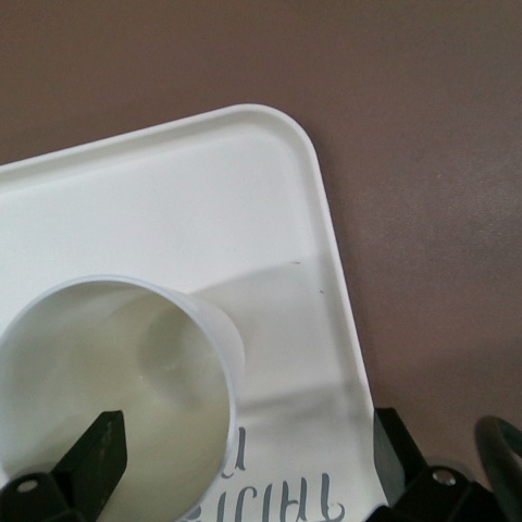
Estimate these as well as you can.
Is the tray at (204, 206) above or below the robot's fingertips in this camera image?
Above
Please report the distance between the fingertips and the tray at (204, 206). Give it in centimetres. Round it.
10cm
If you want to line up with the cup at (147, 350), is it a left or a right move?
Left
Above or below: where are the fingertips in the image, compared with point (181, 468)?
Above
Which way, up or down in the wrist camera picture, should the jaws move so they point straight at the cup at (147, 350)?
Up
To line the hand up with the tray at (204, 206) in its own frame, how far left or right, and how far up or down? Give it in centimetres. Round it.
2cm left; 8cm up
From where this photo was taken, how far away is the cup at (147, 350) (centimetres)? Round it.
20cm
